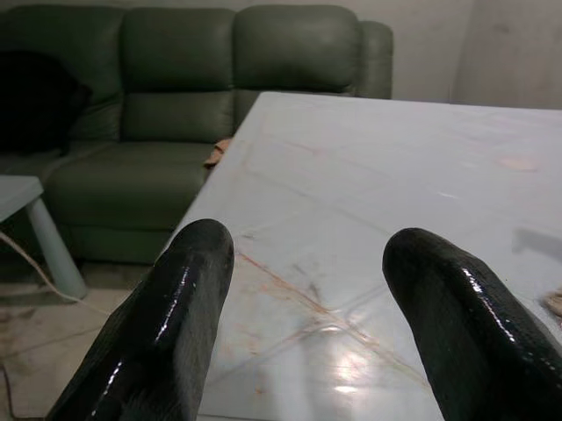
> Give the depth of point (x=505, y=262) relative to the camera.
Approx. 27.5 cm
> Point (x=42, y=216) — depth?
Approx. 102.4 cm
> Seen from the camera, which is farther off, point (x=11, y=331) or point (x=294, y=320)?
Point (x=11, y=331)
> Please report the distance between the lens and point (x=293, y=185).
Approx. 39.1 cm
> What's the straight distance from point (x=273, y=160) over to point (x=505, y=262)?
Approx. 27.8 cm
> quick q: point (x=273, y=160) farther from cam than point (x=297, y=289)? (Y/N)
Y
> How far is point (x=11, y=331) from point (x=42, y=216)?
Approx. 37.0 cm
